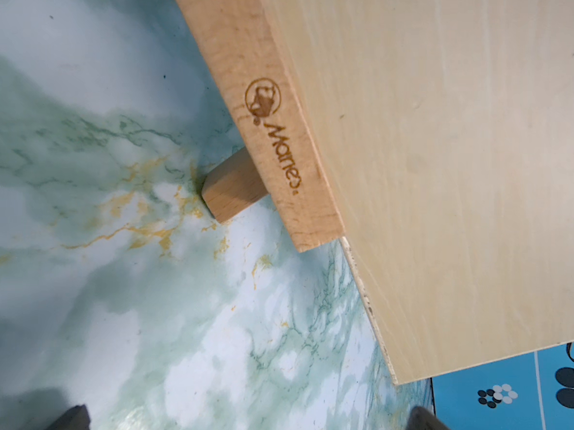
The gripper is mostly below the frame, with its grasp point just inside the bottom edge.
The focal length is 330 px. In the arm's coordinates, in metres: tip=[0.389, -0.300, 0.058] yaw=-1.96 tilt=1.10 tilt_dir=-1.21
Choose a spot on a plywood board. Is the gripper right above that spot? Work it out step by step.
Plywood board: at (495, 91)
Where the gripper would land: (152, 403)
Error right in the image ≈ 0.046 m
Error up in the image ≈ 0.099 m
Image right, in the arm's axes = (cos(yaw), sin(yaw)) = (cos(-1.96), sin(-1.96)) = (-0.379, -0.925)
Image up, in the arm's axes = (-sin(yaw), cos(yaw)) = (0.925, -0.379)
Move = error right × image right + error up × image up = 0.046 × (-0.379, -0.925) + 0.099 × (0.925, -0.379) = (0.074, -0.080) m
Target = tip + move = (0.389, -0.300) + (0.074, -0.080) = (0.463, -0.380) m
Distance to move = √(0.074² + (-0.080)²) = 0.109 m
Lined up (within 0.02 m)? 0.109 ≥ 0.02, so no
